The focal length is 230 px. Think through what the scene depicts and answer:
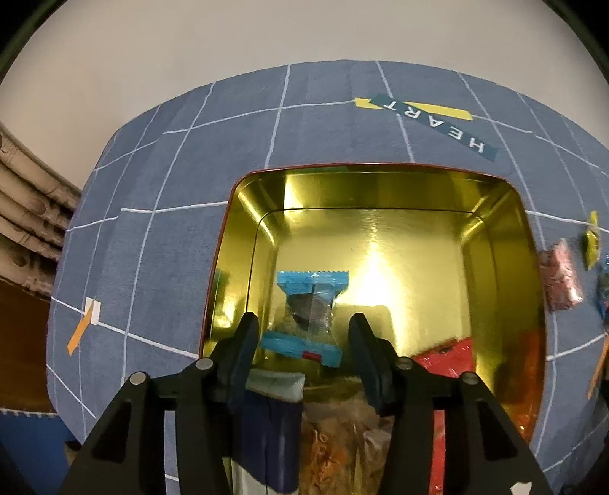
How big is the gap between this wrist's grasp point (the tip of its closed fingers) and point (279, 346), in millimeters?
23

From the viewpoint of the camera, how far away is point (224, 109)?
9.50 inches

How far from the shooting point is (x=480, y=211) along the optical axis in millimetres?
131

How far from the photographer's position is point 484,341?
0.113 m

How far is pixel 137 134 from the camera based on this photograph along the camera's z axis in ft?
0.934

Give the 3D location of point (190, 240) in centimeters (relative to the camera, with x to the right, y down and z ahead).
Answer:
(-9.5, -1.6, 18.1)

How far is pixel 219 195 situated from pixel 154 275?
9.1cm

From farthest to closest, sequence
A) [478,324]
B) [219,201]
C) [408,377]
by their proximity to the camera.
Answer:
[219,201] → [478,324] → [408,377]

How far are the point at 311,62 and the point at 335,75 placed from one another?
0.061 m

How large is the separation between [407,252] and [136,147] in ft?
1.291

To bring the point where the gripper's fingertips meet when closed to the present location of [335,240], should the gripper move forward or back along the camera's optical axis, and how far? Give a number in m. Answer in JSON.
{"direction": "forward", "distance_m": 0.025}

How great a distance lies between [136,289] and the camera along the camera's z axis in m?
0.176

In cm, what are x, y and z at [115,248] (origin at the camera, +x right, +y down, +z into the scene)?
(-19.9, -1.1, 18.9)

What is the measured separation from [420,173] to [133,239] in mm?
253

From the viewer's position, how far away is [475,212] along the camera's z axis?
0.136 metres

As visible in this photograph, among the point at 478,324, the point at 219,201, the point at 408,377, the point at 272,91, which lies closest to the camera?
the point at 408,377

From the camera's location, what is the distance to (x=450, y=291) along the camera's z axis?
12.9cm

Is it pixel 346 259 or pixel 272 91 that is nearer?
pixel 346 259

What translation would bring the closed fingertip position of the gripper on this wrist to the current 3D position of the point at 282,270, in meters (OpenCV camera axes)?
(-0.013, -0.027, 0.025)

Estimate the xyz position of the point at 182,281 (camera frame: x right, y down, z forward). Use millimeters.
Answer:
(-96, 18, 170)

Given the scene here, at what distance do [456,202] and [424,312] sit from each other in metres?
0.077

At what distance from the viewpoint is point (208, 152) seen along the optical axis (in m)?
0.216

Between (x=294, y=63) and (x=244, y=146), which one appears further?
(x=294, y=63)

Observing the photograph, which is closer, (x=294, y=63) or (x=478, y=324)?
(x=478, y=324)

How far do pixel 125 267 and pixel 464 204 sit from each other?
0.296 meters

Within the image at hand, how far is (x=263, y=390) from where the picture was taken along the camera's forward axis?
10.0cm

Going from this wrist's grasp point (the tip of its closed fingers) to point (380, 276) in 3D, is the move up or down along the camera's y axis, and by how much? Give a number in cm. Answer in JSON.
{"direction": "up", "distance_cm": 2.4}
